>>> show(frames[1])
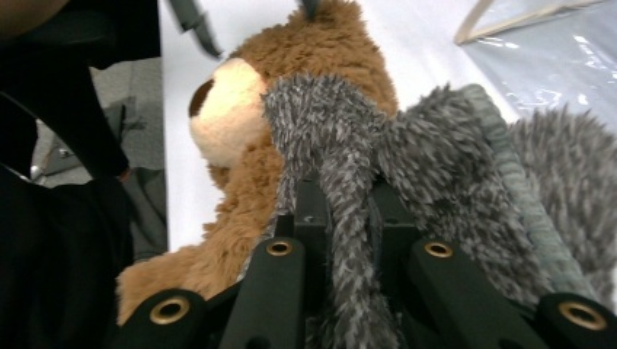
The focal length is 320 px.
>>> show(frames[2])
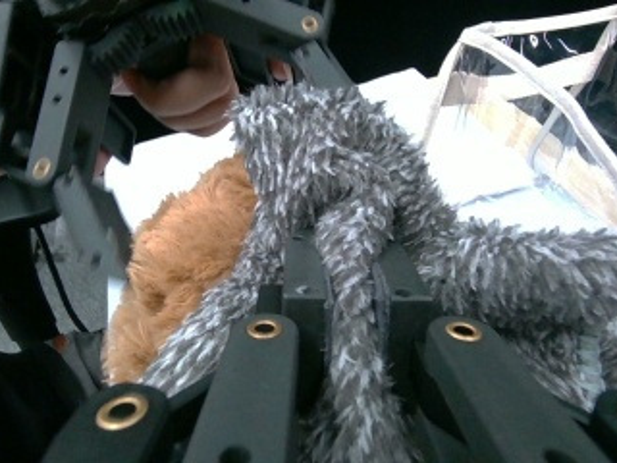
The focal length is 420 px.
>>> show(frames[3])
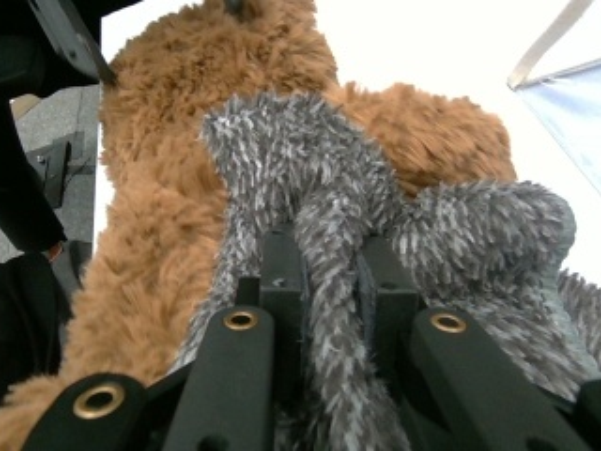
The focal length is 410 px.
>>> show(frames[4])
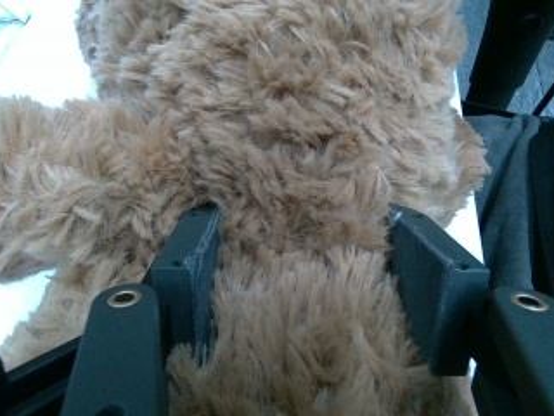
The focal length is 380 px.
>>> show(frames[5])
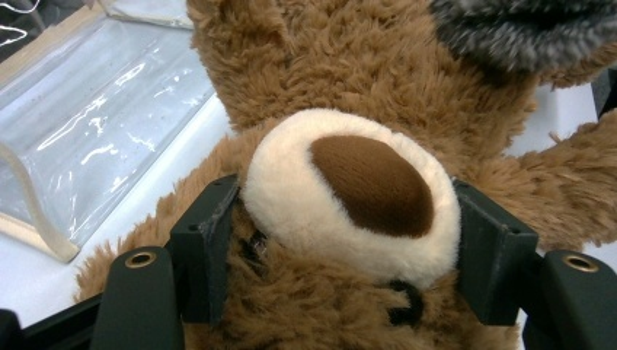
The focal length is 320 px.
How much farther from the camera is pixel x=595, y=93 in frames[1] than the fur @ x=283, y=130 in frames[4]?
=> 15.6 centimeters
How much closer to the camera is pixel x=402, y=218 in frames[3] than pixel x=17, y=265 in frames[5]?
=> 6.9 centimeters
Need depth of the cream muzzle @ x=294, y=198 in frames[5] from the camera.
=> about 8.1 centimeters
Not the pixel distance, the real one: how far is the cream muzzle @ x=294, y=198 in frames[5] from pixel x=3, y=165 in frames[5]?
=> about 28.8 centimeters
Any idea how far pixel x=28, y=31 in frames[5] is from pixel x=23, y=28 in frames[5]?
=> about 0.7 centimeters
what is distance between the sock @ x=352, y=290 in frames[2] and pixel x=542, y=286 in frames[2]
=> about 3.9 centimeters
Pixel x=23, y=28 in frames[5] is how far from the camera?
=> about 34.7 centimeters
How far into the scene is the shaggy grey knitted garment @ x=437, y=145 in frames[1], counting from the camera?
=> about 9.2 centimeters
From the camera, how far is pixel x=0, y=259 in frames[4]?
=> about 10.4 centimeters
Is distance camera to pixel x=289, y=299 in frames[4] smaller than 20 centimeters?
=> yes
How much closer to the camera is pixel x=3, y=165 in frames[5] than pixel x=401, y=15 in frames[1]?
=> 11.2 centimeters
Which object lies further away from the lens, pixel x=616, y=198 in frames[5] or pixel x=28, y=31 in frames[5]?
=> pixel x=28, y=31 in frames[5]
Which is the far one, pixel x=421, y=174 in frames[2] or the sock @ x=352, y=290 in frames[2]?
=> pixel x=421, y=174 in frames[2]
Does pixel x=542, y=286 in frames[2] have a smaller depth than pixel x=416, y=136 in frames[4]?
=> yes
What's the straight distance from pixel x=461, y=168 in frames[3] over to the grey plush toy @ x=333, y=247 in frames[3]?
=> about 9.6 centimeters
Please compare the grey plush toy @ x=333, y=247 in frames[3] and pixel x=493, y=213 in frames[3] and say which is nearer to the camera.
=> the grey plush toy @ x=333, y=247 in frames[3]
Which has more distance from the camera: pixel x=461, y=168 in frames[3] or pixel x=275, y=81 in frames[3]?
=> pixel x=275, y=81 in frames[3]
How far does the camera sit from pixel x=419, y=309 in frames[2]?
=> about 7.5 centimeters
